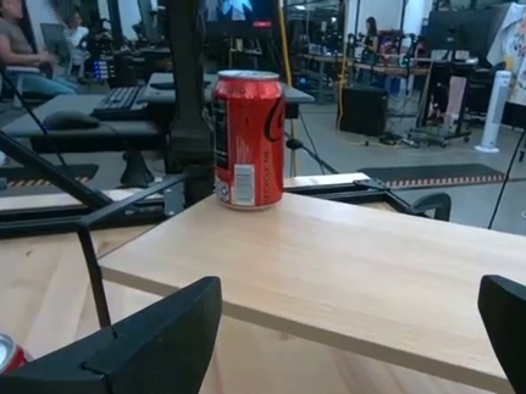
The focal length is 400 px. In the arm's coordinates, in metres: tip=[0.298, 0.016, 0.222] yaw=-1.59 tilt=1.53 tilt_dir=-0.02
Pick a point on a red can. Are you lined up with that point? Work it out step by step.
Red can: pixel (247, 138)
Spot straight below the gripper: below the image
Error right in the image ≈ -0.072 m
Error up in the image ≈ 0.256 m
Image right, in the arm's axes = (cos(yaw), sin(yaw)) = (cos(-1.59), sin(-1.59)) = (-0.019, -1.000)
Image up, in the arm's axes = (-sin(yaw), cos(yaw)) = (1.000, -0.019)
Move = error right × image right + error up × image up = -0.072 × (-0.019, -1.000) + 0.256 × (1.000, -0.019) = (0.257, 0.067) m
Target = tip + move = (0.298, 0.016) + (0.257, 0.067) = (0.555, 0.083) m
Length of the move = √(0.257² + 0.067²) = 0.266 m
Lined up (within 0.02 m)? 0.266 ≥ 0.02, so no
